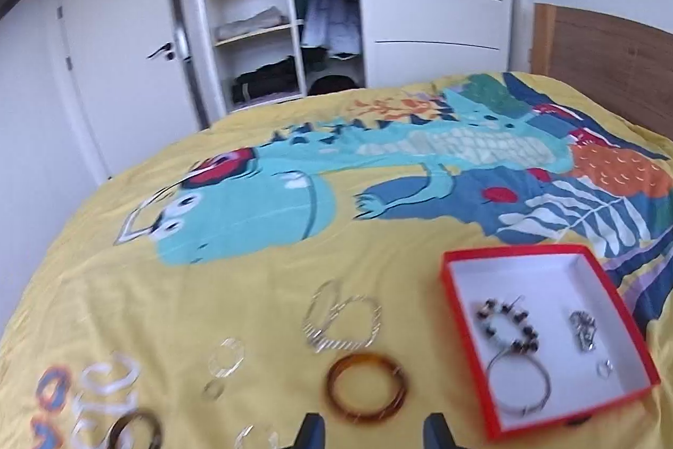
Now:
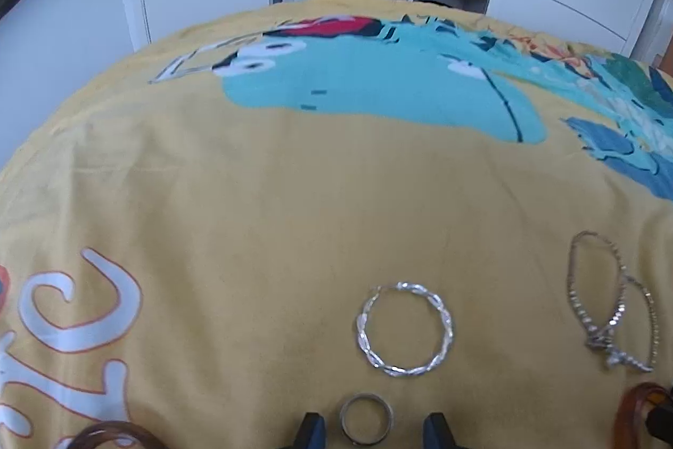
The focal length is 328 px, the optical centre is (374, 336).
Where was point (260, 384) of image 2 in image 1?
[180, 386]
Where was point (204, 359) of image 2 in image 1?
[163, 382]
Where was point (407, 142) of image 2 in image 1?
[237, 270]
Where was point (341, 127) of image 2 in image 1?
[209, 270]
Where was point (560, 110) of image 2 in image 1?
[362, 184]
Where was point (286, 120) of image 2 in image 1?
[187, 271]
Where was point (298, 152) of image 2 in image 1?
[191, 291]
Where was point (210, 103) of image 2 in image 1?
[152, 263]
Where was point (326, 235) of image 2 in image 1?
[200, 329]
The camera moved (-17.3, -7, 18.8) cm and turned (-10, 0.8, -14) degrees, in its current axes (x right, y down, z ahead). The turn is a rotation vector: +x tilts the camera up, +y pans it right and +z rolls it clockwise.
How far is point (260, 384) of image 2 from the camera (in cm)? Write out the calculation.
Match in image 1: (180, 386)
Lens distortion: too large to triangulate
Depth ≈ 11.9 cm
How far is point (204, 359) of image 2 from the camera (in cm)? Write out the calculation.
Match in image 1: (163, 382)
Lens distortion: too large to triangulate
Depth ≈ 12.1 cm
